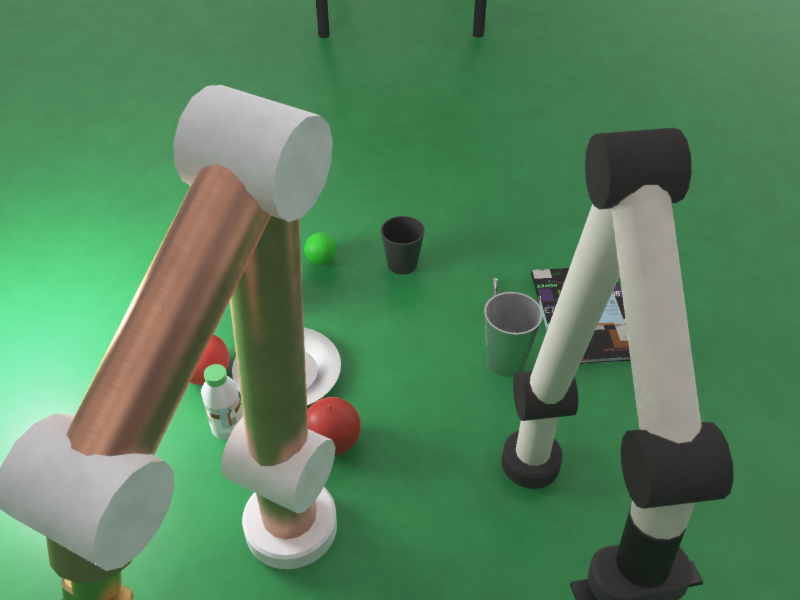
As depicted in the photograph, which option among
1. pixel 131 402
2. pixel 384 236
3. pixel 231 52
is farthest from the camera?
pixel 231 52

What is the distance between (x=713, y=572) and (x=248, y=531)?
0.603 metres

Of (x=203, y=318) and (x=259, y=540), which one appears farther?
(x=259, y=540)

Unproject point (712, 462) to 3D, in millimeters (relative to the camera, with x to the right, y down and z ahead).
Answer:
(245, 127, 654)

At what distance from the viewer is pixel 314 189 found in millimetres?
739

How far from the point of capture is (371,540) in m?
1.108

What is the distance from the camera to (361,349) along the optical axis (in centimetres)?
134.2

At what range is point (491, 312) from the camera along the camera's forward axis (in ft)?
4.191

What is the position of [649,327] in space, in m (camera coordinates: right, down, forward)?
(0.201, 0.022, 0.672)

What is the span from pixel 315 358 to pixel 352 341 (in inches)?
2.75

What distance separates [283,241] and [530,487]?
0.583 m

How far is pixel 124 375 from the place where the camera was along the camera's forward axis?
662mm

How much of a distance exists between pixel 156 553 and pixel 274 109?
0.671 meters

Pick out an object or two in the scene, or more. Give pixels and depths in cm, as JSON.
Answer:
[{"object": "cup", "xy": [402, 233], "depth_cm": 146.8}, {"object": "bottle", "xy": [221, 401], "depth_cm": 115.8}]

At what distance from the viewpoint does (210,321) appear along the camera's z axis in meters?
0.692

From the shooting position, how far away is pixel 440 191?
1626mm

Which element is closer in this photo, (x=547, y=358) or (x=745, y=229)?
(x=547, y=358)

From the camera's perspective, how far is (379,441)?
47.96 inches
